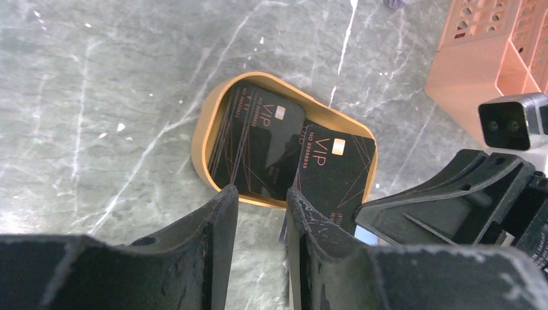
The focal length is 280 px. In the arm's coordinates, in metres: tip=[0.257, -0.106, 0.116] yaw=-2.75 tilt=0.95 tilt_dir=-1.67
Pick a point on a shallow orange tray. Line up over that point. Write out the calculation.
Shallow orange tray: pixel (322, 114)
Where the gripper would land: (206, 170)
Gap right in the picture ≈ 0.114 m
Gap up in the picture ≈ 0.048 m
Picture right, in the arm's axes = (cos(yaw), sin(yaw)) = (cos(-2.75), sin(-2.75)) = (-0.924, -0.382)
Picture up, in the arm's axes = (-sin(yaw), cos(yaw)) = (0.382, -0.924)
Move = gap right × picture right + gap up × picture up = 0.114 × (-0.924, -0.382) + 0.048 × (0.382, -0.924) = (-0.087, -0.088) m
Target = tip + move = (0.257, -0.106) + (-0.087, -0.088) = (0.170, -0.194) m
Distance to move = √((-0.087)² + (-0.088)²) = 0.124 m
Lined up before the move (within 0.02 m)? 0.124 ≥ 0.02, so no
